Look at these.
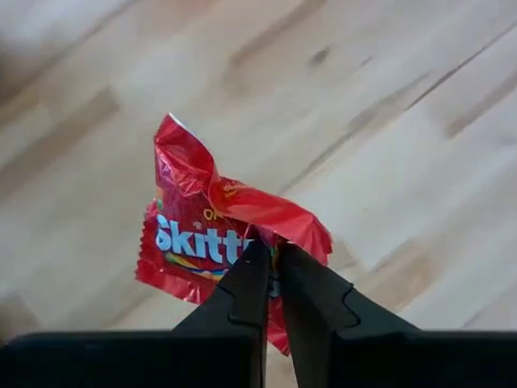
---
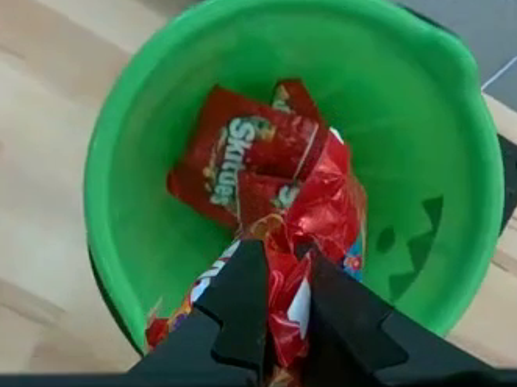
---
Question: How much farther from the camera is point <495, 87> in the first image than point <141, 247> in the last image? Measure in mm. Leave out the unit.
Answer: 96

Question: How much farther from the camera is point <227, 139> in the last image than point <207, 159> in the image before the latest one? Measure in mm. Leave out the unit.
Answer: 158

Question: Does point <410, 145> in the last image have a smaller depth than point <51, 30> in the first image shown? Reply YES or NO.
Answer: YES

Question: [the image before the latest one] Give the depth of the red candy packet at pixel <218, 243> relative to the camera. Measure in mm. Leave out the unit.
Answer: 120

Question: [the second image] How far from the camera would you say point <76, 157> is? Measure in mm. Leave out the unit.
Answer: 313

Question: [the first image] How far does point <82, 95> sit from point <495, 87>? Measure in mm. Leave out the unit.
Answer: 361

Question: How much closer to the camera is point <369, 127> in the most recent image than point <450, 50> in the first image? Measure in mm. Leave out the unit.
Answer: 42

